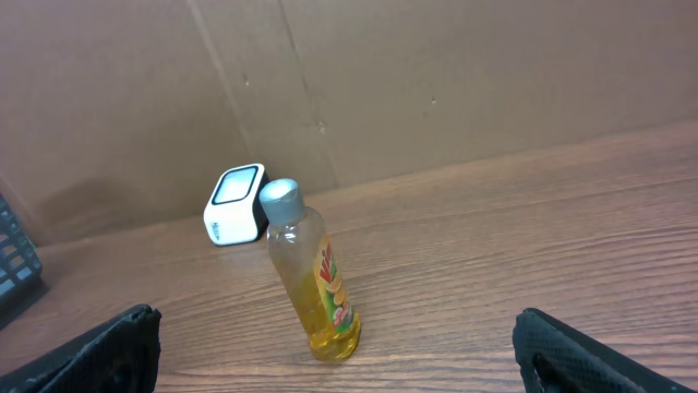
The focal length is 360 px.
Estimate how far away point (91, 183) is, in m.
0.754
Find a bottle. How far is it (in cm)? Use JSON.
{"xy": [303, 260], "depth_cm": 27.6}
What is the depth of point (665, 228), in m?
0.344
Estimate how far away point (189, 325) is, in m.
0.417
